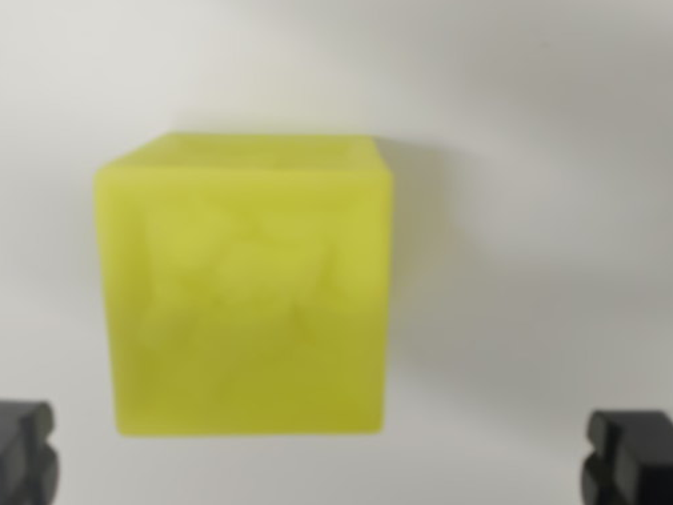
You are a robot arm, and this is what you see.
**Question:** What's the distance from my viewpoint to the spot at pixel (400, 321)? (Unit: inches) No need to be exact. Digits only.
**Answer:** 7

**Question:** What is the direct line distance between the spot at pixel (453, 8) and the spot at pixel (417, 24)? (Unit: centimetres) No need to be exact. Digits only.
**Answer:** 1

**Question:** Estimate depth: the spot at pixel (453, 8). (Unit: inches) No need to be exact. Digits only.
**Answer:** 6

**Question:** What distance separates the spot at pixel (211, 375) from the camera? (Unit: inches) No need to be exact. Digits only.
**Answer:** 5

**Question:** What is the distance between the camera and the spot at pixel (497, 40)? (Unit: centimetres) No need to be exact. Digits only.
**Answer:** 16

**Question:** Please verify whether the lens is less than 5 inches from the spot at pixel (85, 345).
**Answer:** No.

